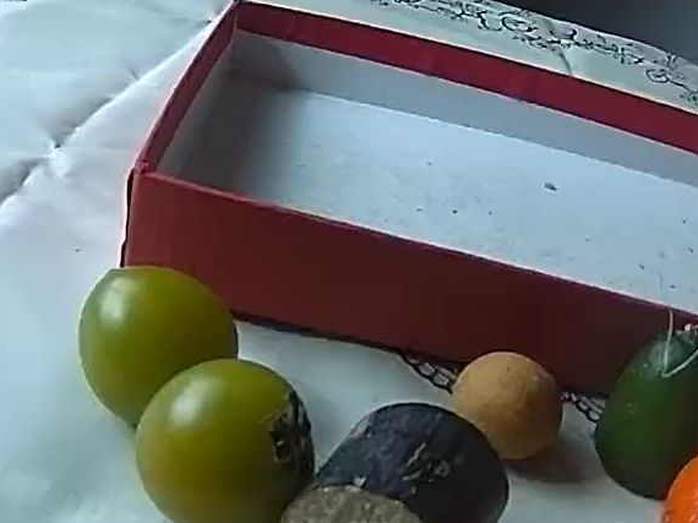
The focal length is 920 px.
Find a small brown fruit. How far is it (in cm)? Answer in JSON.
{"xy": [505, 407], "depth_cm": 20.2}
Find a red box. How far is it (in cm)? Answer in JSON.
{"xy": [435, 300], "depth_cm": 22.6}
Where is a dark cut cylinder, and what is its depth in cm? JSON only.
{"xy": [392, 521], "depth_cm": 14.8}
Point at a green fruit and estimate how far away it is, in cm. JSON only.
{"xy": [658, 410], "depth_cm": 20.6}
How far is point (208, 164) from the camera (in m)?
0.31
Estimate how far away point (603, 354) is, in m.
0.23
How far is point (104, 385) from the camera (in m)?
0.19
